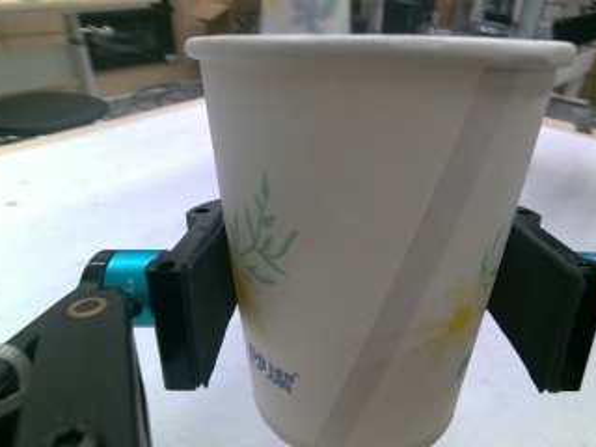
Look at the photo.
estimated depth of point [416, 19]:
350.1 centimetres
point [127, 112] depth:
229.8 centimetres
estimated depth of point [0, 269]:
24.8 centimetres
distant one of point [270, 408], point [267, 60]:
point [270, 408]
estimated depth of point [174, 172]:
35.9 centimetres
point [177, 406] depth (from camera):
17.6 centimetres
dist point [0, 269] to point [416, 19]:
392.9 centimetres
